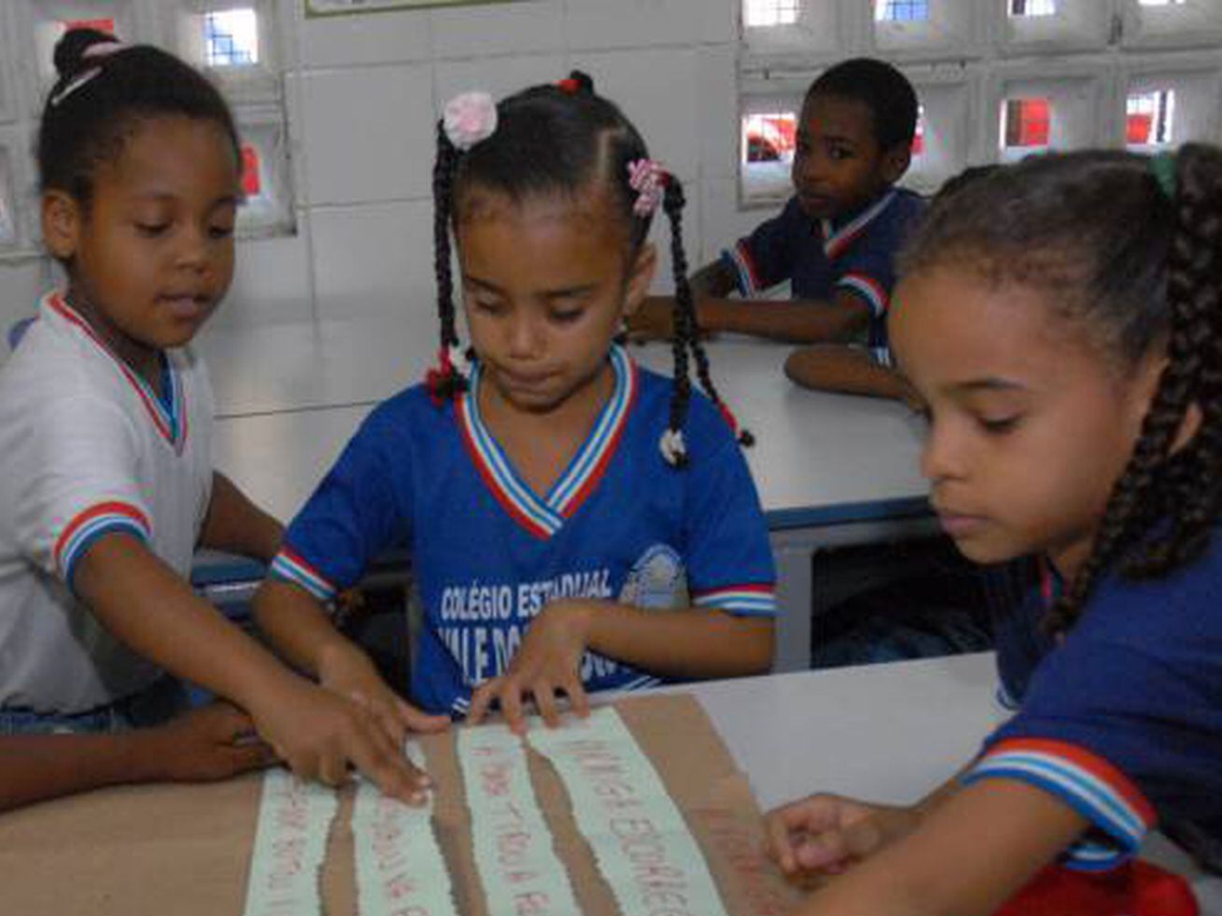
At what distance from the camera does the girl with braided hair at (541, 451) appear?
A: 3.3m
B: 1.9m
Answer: B
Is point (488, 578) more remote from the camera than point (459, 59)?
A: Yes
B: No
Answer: B
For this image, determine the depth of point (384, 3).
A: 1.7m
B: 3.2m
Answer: B
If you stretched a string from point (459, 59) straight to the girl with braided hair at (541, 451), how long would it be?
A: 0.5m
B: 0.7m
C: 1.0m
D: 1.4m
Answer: D
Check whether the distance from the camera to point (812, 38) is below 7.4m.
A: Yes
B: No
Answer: A
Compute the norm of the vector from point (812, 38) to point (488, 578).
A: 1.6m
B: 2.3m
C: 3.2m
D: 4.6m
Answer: A
